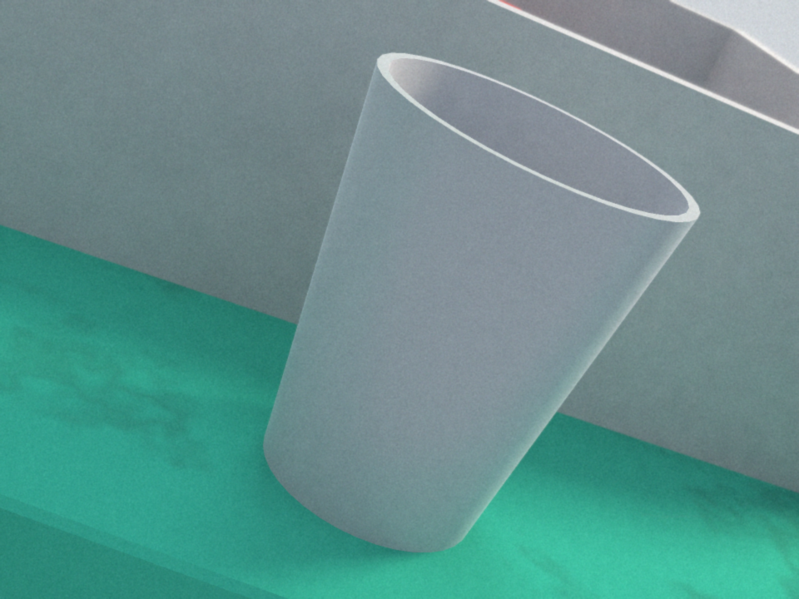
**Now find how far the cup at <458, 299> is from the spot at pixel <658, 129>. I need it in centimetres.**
15.0 cm.

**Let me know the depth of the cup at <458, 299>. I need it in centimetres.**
30.4 cm.

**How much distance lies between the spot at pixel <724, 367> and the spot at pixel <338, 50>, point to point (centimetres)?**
17.8 cm.

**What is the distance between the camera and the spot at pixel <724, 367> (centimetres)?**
46.8 cm.

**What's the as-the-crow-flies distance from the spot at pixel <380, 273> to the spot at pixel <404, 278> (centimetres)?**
0.7 cm.

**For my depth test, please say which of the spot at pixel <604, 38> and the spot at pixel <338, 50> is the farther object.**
The spot at pixel <604, 38>.

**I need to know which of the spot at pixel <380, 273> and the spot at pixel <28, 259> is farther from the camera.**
The spot at pixel <28, 259>.

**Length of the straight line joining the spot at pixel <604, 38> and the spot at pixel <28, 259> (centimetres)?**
40.6 cm.

